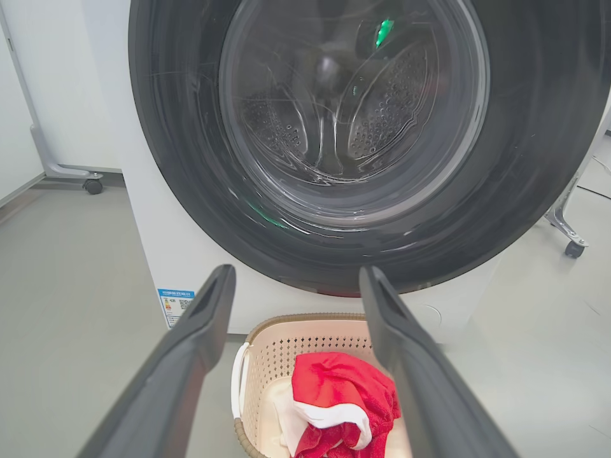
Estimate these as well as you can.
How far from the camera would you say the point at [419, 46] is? 35.4 centimeters
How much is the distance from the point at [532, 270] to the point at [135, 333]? 103.8 centimeters
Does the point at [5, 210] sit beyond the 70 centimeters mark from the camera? yes
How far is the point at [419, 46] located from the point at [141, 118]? 33.1 centimeters
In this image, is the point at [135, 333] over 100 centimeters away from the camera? no
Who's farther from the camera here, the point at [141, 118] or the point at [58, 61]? the point at [58, 61]
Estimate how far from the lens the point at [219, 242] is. 43.6 centimeters
